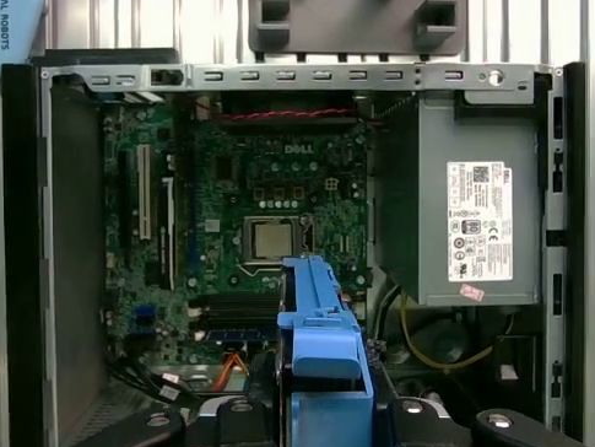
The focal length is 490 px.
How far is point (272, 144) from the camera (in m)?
0.45
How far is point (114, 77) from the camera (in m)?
0.29
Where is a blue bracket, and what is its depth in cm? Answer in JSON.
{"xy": [330, 421], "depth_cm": 12.8}
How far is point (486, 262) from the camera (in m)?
0.32
